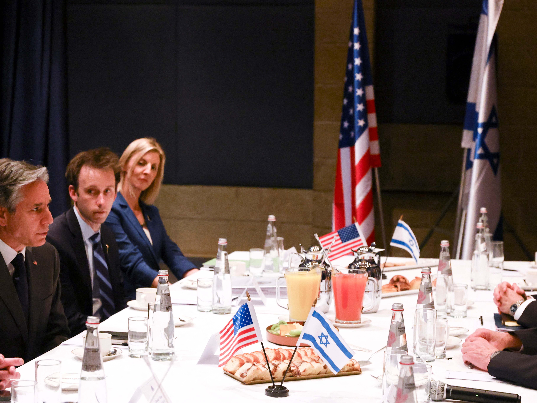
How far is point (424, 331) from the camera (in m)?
2.189
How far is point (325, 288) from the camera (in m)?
2.678
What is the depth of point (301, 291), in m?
2.596
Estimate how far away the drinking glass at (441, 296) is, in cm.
275.8
